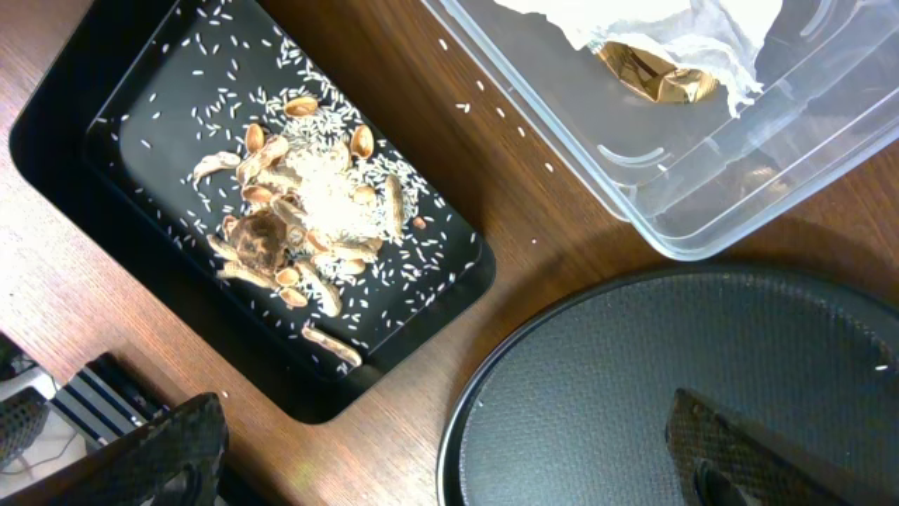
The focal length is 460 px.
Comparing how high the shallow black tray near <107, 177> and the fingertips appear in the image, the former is higher.
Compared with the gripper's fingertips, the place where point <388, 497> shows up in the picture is lower.
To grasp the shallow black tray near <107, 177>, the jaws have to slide left.
